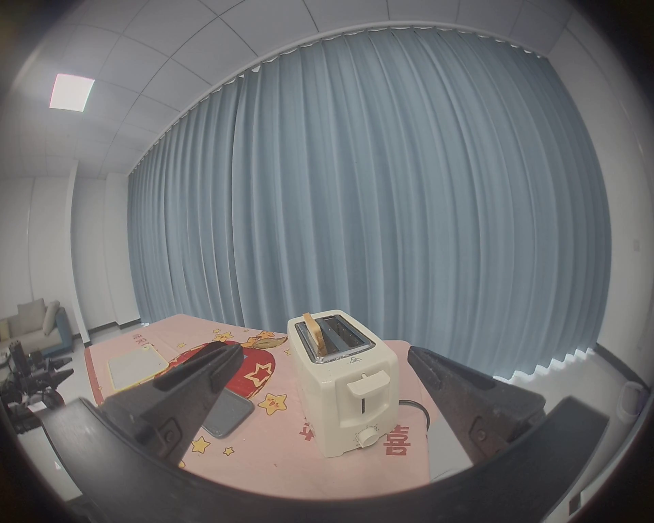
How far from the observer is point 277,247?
1.172m

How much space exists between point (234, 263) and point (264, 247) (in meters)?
0.303

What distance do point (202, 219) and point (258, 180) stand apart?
0.687 m

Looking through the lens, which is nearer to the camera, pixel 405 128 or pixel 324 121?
pixel 405 128

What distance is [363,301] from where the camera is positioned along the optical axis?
1.018 metres

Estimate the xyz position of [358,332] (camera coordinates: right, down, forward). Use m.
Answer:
(0.051, 0.118, 0.280)

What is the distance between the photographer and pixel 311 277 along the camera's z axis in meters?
1.071

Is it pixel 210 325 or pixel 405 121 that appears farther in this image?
pixel 405 121

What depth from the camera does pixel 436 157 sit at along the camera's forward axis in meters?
0.787

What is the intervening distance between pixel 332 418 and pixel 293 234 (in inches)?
39.74

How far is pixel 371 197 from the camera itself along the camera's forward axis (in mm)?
920

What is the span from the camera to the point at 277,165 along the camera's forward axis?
104.3 centimetres

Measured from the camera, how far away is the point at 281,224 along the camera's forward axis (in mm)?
1086

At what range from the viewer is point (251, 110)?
1091 millimetres

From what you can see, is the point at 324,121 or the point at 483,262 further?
the point at 324,121

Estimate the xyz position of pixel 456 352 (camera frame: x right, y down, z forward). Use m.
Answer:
(0.810, 0.566, 0.876)

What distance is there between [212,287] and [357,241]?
1296mm

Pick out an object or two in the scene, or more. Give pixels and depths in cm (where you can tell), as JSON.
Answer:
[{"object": "dial", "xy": [369, 437]}, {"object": "lever", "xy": [365, 384], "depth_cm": 16.9}]
